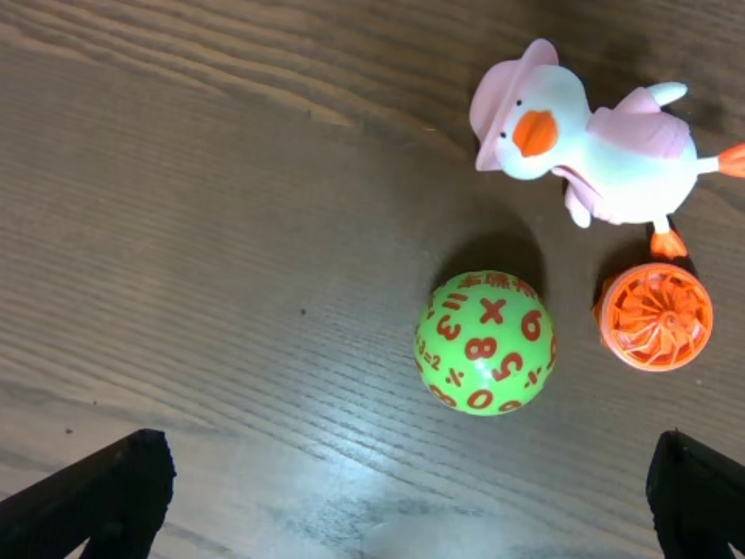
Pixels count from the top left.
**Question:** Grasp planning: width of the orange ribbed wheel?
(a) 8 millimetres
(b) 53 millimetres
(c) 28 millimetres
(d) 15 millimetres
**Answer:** (b)

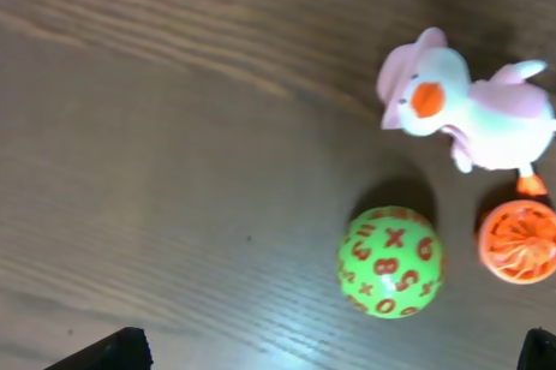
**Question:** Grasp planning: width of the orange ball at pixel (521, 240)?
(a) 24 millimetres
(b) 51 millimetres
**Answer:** (b)

